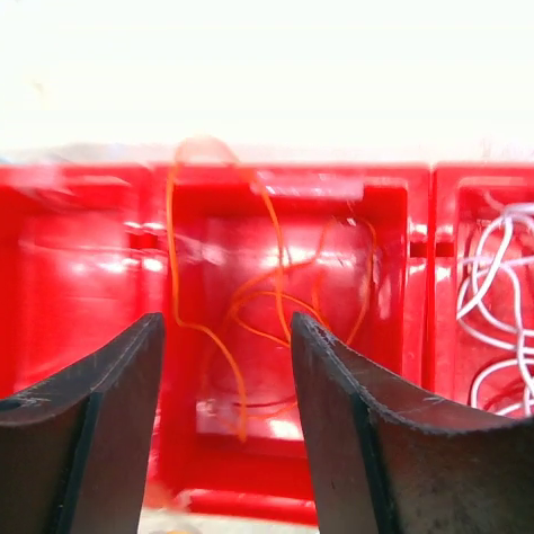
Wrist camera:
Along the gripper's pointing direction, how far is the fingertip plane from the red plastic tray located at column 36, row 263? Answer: 10.7 centimetres
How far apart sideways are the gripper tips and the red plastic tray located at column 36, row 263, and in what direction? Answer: left: 12.5 centimetres
